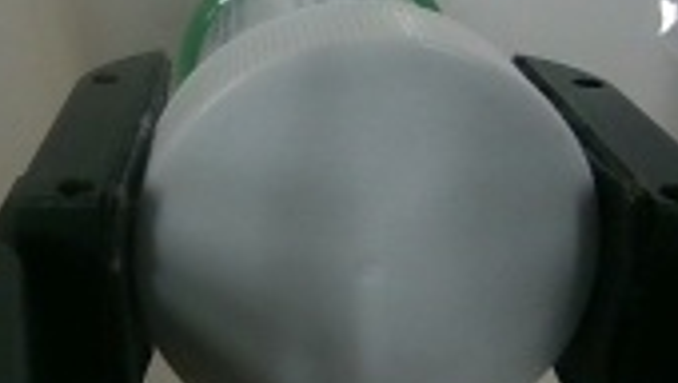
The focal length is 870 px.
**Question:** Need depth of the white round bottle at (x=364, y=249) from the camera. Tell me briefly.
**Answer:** It's 0.079m away.

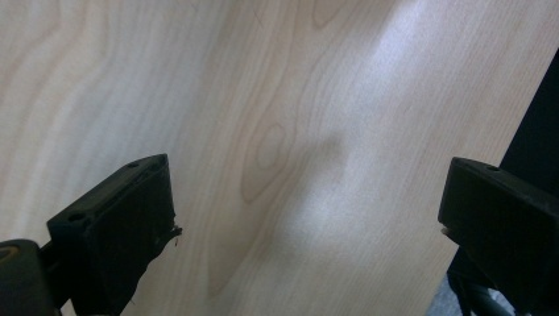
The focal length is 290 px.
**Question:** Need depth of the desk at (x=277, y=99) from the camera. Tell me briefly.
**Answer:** It's 0.149m away.

